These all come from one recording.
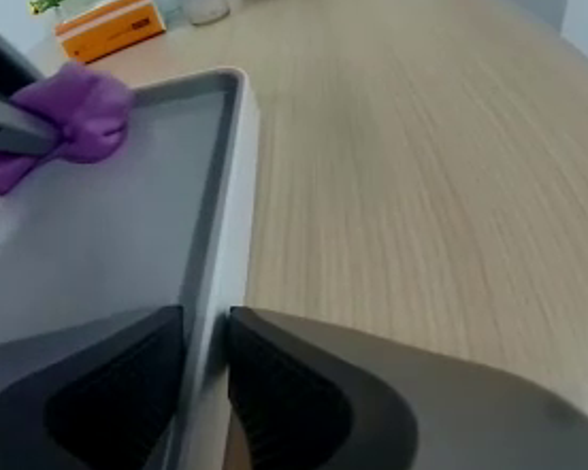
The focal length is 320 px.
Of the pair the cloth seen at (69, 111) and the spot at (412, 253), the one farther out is the cloth seen at (69, 111).
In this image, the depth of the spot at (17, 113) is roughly 0.14 metres.
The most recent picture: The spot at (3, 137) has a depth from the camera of 0.14 metres.
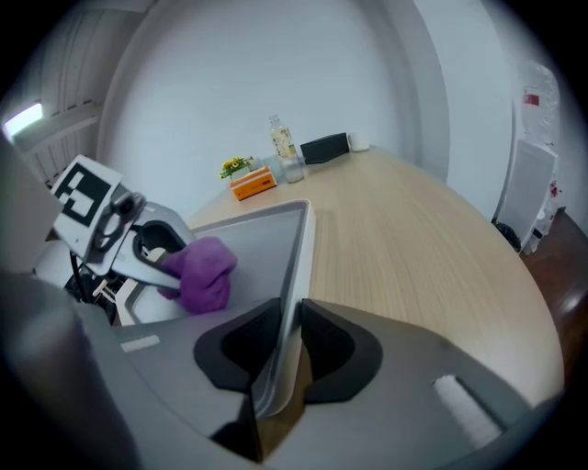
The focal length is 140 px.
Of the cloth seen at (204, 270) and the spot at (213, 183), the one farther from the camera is the spot at (213, 183).
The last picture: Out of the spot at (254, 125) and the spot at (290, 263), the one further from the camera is the spot at (254, 125).
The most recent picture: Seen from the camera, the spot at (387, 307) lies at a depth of 0.09 metres.
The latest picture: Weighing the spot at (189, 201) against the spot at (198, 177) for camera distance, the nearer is the spot at (198, 177).
